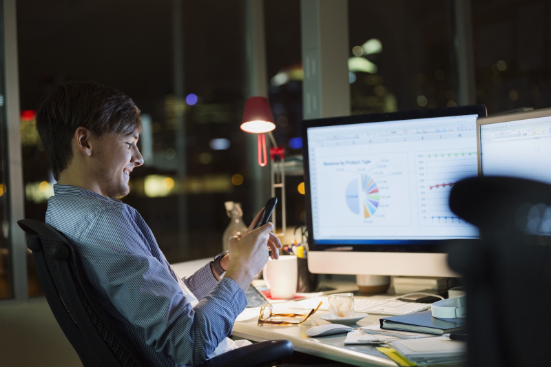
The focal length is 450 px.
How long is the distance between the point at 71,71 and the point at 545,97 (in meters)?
4.73

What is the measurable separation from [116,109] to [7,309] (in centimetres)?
114

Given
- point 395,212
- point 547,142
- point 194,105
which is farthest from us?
point 194,105

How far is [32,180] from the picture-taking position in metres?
2.15

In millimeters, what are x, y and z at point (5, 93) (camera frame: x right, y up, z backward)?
(-1158, 385, -1943)

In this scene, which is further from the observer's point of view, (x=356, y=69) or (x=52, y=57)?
(x=356, y=69)

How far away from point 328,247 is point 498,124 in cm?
61

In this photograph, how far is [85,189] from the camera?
1060 millimetres

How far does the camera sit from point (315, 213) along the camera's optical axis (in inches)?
58.3

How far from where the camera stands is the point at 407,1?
14.1ft

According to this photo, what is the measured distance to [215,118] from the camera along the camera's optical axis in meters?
4.09

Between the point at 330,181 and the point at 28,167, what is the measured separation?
57.0 inches

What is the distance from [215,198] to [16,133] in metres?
2.68

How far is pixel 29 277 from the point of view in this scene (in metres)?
2.02

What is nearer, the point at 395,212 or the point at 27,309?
the point at 395,212

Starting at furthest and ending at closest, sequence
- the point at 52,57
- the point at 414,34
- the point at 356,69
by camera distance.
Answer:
the point at 414,34, the point at 356,69, the point at 52,57

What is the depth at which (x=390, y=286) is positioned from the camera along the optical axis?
1.73 m

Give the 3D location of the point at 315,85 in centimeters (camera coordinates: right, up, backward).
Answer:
(19, 47, -217)

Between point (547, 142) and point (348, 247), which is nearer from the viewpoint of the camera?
point (547, 142)

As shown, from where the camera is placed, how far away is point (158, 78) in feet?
11.6

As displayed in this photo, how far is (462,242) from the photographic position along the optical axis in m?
0.42

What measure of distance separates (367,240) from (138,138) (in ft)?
2.44

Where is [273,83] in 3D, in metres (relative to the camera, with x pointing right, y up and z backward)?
(-0.01, 0.71, -3.23)
